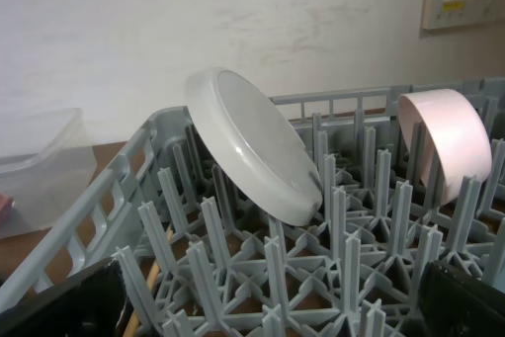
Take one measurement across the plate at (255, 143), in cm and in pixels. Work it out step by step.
True size ≈ 16.3 cm
Edges: (196, 74), (313, 214)
Apparent size = √((313 − 196)² + (214 − 74)²) = 182 px
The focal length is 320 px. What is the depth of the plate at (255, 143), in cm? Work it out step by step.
Distance = focal length × true size / apparent size = 320 × 16.3 / 182 = 28.7 cm
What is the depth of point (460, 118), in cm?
28.7
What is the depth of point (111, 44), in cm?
54.3
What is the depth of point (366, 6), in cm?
54.0
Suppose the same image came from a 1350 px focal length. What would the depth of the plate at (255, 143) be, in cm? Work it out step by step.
Distance = focal length × true size / apparent size = 1350 × 16.3 / 182 = 120.9 cm
